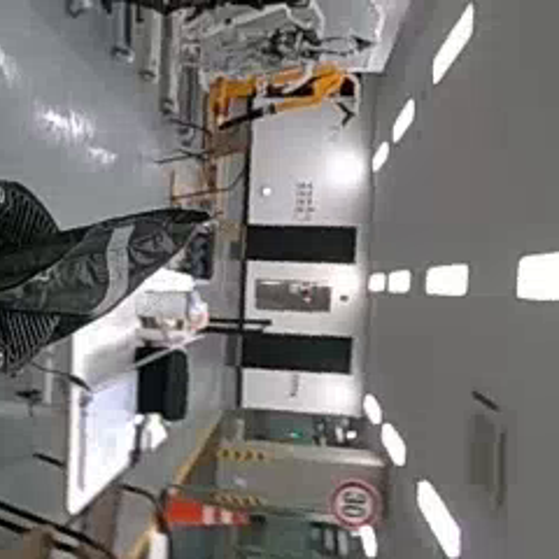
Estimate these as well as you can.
Suppose something hits the orange cone at (x=189, y=513) on the side next to the round red-rimmed sign at (x=355, y=506). Does the orange cone at (x=189, y=513) move right or left in the image? left
If the arm slides the orange cone at (x=189, y=513) to the right in the image, does that move it toward or away from the round red-rimmed sign at (x=355, y=506)? toward
